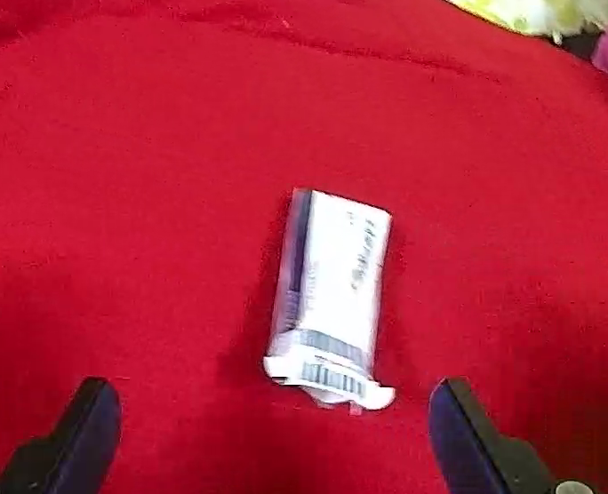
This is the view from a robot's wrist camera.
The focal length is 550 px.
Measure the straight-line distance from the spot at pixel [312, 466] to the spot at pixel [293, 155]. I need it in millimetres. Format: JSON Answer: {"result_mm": 174}
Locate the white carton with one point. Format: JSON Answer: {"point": [331, 298]}
